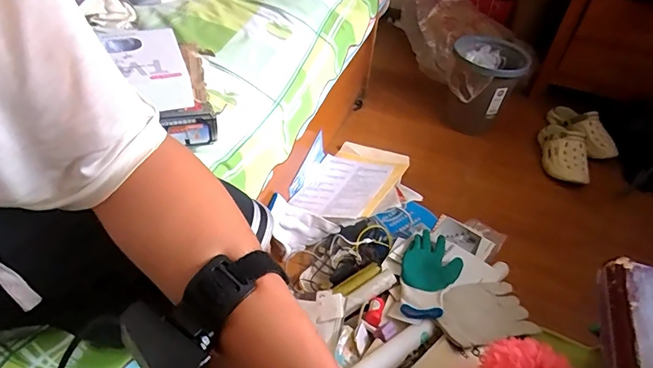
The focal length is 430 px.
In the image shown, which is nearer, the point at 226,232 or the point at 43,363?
the point at 226,232

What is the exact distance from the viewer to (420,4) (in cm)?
162.2

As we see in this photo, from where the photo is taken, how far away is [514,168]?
1312 mm

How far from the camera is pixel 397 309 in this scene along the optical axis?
2.844 feet

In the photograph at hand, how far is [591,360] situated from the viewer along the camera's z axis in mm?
844

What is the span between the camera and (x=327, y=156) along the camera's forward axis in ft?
4.24

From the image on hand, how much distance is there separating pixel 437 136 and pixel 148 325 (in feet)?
4.17

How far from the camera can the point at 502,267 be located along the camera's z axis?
98.8 centimetres

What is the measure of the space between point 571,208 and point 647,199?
0.27 metres

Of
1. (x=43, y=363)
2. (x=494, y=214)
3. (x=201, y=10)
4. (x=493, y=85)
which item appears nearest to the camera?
(x=43, y=363)

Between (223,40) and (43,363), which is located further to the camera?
(223,40)

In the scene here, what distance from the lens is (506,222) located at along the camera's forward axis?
115.3 centimetres

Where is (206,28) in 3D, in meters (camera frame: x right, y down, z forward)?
(-0.249, -0.322, 0.899)

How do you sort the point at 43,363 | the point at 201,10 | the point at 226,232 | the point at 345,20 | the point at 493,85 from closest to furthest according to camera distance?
the point at 226,232 < the point at 43,363 < the point at 201,10 < the point at 345,20 < the point at 493,85

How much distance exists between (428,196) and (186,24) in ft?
2.60

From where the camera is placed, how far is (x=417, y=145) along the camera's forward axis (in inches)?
54.06

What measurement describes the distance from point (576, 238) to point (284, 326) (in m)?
1.09

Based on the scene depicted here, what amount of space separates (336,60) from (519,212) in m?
0.65

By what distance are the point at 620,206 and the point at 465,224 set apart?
469 millimetres

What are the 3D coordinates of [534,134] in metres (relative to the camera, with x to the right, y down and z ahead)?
(0.711, -0.171, 1.457)

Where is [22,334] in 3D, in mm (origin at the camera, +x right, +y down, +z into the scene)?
(-295, 146, 428)

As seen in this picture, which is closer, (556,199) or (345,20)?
(345,20)

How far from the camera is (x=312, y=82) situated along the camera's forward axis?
3.134 feet
